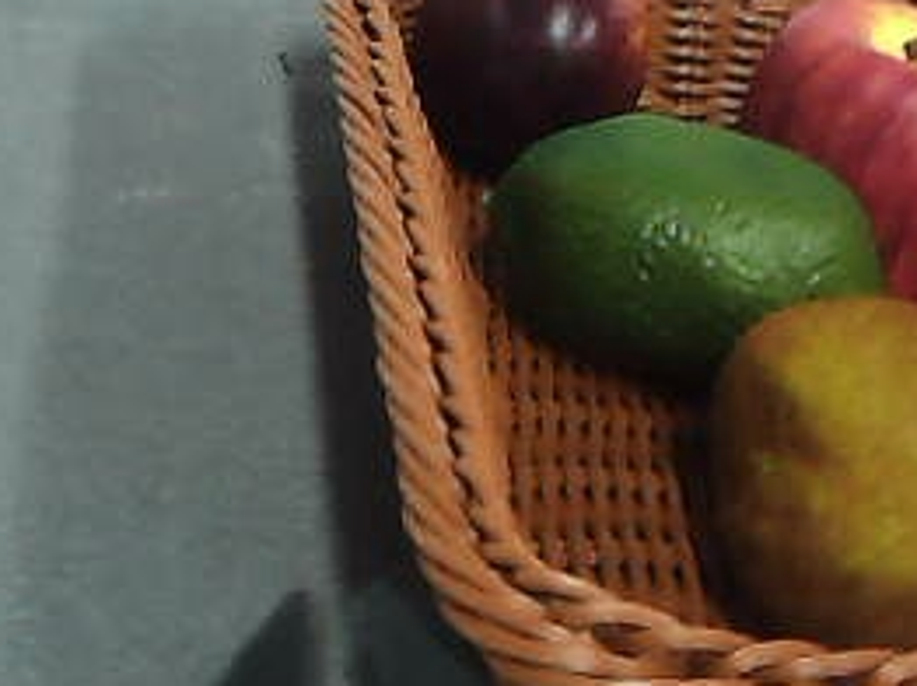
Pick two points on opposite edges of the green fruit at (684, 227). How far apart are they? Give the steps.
Real size: about 6.9 cm
Edges: (516, 313), (813, 162)
Apparent size = sqrt((813 - 516)^2 + (313 - 162)^2) = 333 px
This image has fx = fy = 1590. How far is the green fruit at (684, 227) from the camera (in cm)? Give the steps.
Distance from the camera = focal length * real size / apparent size = 1590 * 6.9 / 333 = 32.9 cm
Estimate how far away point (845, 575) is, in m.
0.263
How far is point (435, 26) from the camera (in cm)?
40.2
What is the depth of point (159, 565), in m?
0.294
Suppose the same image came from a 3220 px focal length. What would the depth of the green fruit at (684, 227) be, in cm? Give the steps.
Distance from the camera = focal length * real size / apparent size = 3220 * 6.9 / 333 = 66.7 cm
